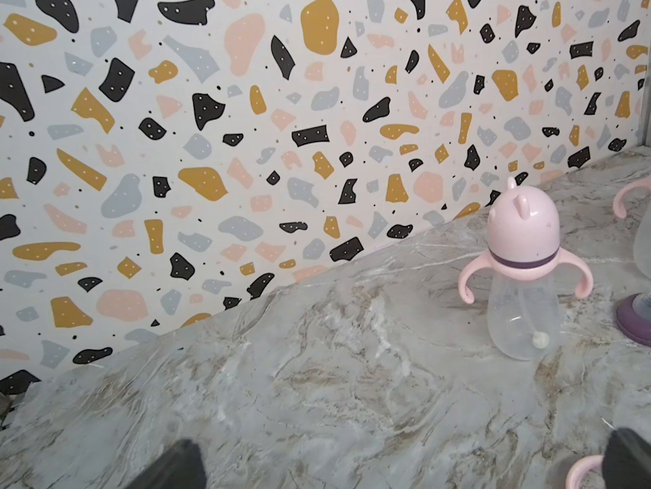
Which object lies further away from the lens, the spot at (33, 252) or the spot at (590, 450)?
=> The spot at (33, 252).
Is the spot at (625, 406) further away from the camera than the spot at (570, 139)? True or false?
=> False.
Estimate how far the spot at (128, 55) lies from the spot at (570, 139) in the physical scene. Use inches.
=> 29in.
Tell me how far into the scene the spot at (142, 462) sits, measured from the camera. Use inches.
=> 19in.
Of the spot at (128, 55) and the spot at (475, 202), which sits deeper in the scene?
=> The spot at (475, 202).
